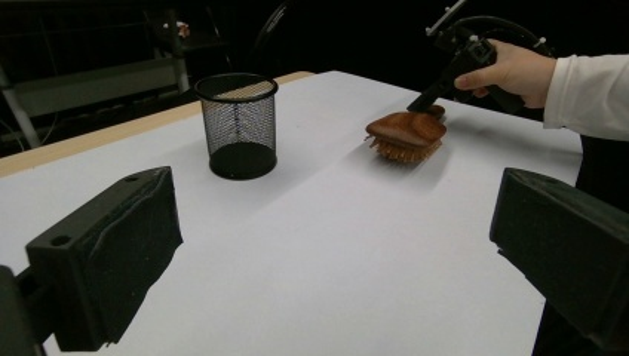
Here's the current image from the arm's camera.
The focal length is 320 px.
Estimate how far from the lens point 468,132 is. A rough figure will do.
51 centimetres
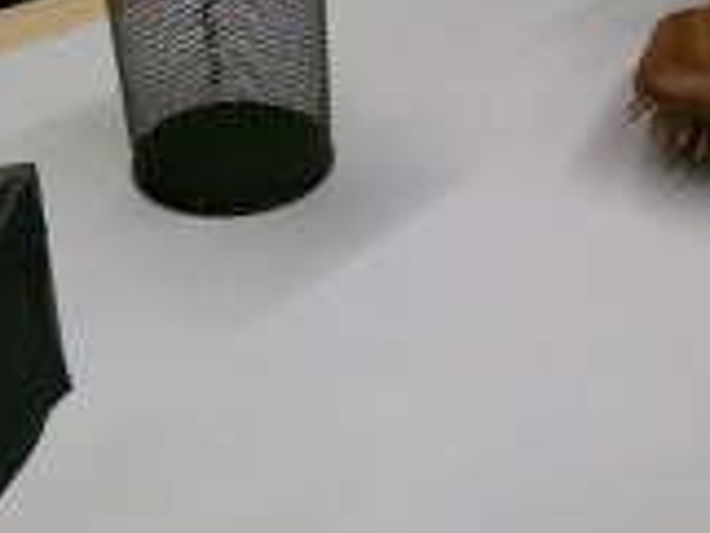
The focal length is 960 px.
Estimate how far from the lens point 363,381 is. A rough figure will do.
31 centimetres
